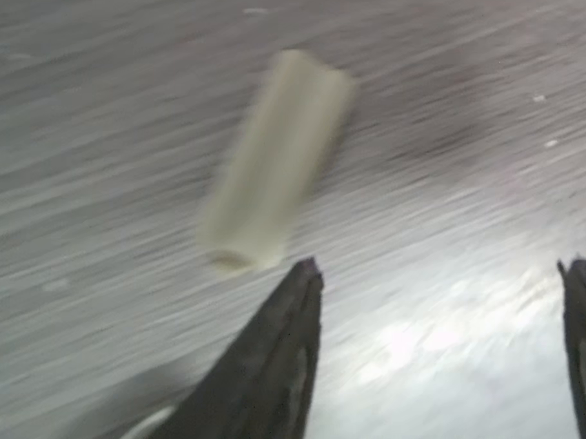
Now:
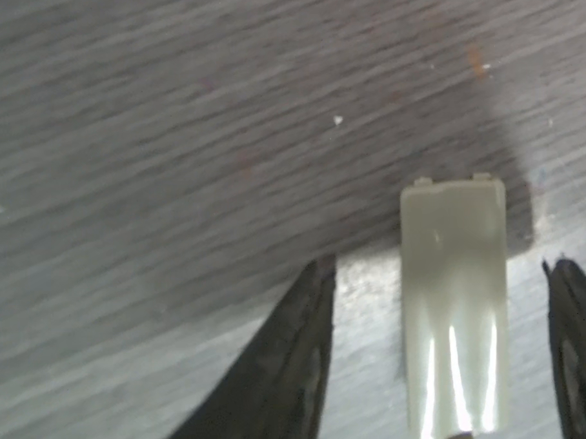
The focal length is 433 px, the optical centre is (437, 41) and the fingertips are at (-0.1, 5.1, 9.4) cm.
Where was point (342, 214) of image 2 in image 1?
[256, 83]
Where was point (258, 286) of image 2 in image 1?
[192, 134]
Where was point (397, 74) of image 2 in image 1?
out of view
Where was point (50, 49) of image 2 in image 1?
out of view
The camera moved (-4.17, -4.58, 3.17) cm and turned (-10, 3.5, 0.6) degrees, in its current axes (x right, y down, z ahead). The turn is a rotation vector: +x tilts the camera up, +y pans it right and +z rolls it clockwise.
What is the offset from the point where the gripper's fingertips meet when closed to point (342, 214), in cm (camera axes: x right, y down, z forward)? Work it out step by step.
Same point in image 1: (256, 83)
Lens distortion: small
Without the rotation = (256, 83) rotated by (10, -3.5, -0.6) degrees = (225, 9)
Parallax in y = 9 - 214 = -205 px
Pixels from centre = 9 - 41 = -32 px
Depth = (focal length * move down - pixels from centre * move ahead) / parallax = (433 * (-4.58) - (-32) * 3.17) / (-205) = (-1983.14 - (-101.44)) / (-205) = -1881.7 / (-205) = 9.2 cm
Right of the camera: about -2.0 cm
Down from the camera: about 3.4 cm
From the fingertips = (right, down, depth) - fingertips = (-2.0, 3.4, 9.2) - (-0.1, 5.1, 9.4) = (-1.9, -1.7, -0.2) cm
Between the fingers? maybe
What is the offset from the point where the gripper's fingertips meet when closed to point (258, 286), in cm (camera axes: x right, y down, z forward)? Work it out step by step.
Same point in image 1: (192, 134)
Lens distortion: small
Without the rotation = (192, 134) rotated by (10, -3.5, -0.6) degrees = (163, 62)
Parallax in y = 62 - 286 = -224 px
Pixels from centre = 62 - 41 = 21 px
Depth = (focal length * move down - pixels from centre * move ahead) / parallax = (433 * (-4.58) - 21 * 3.17) / (-224) = (-1983.14 - 66.57) / (-224) = -2049.71 / (-224) = 9.2 cm
Right of the camera: about -3.8 cm
Down from the camera: about 4.9 cm
From the fingertips = (right, down, depth) - fingertips = (-3.8, 4.9, 9.2) - (-0.1, 5.1, 9.4) = (-3.7, -0.2, -0.2) cm
Between the fingers? maybe
